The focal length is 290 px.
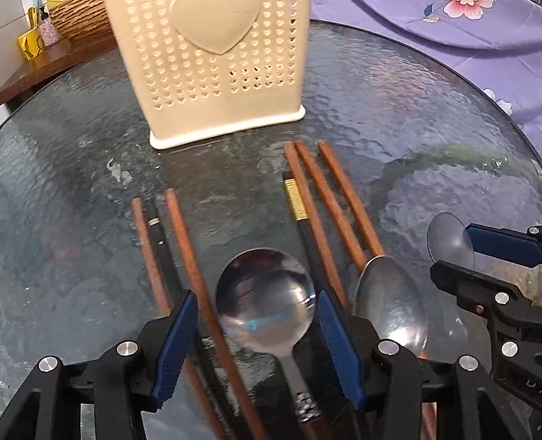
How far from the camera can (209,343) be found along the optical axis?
0.414ft

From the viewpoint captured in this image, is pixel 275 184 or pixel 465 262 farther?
pixel 275 184

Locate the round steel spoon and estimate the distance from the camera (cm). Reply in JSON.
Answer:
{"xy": [265, 300], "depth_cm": 12.0}

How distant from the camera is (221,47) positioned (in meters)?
0.162

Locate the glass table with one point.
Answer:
(28, 242)

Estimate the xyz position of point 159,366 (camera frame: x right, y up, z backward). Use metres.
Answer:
(-0.032, -0.043, -0.071)

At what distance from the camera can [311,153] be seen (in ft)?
0.686

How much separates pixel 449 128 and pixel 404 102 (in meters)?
0.057

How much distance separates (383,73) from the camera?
30.5 cm

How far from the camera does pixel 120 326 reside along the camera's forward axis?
0.434 ft

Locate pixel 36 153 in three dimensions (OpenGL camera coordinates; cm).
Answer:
(-26.1, 7.5, -23.2)

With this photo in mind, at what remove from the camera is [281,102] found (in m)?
0.217

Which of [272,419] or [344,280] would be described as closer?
[272,419]

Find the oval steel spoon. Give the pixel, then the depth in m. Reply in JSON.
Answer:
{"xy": [392, 302], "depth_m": 0.112}

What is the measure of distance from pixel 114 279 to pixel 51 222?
8.9 centimetres

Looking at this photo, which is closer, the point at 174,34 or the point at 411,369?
the point at 411,369

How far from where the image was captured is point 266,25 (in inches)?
6.25

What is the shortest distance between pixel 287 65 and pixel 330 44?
0.247m

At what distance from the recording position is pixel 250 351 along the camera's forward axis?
0.415 feet

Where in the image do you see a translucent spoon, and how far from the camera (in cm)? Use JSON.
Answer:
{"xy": [448, 238], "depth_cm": 14.2}

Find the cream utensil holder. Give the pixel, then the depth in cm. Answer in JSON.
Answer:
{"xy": [214, 47], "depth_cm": 16.1}

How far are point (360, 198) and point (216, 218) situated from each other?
9.5 cm
